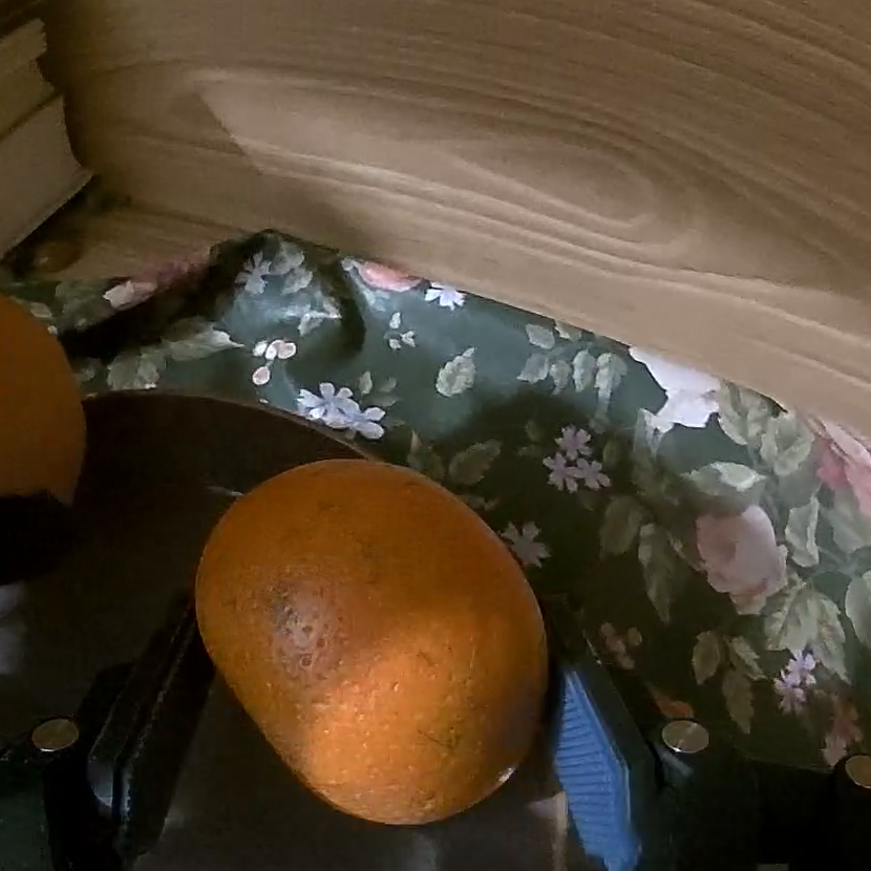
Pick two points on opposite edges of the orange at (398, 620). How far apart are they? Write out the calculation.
Actual size ≈ 4.4 cm
Opposite edges: (258, 725), (502, 543)
Apparent size = sqrt((502 - 258)^2 + (725 - 543)^2) = 304 px
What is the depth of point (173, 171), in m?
0.258
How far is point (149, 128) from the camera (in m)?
0.245
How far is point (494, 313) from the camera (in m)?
0.211
